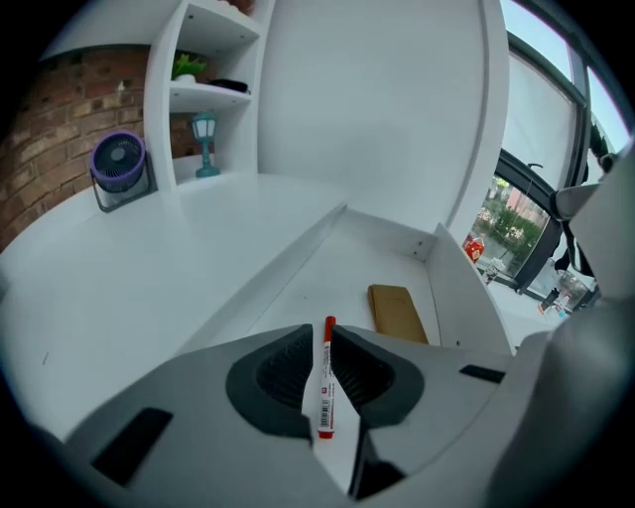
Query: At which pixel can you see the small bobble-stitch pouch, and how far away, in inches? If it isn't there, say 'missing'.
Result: missing
Query: Find the red marker and give the pixel. If it isn't there, say 'missing'.
Result: (325, 383)
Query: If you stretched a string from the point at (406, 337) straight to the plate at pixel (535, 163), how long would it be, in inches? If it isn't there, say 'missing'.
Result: missing
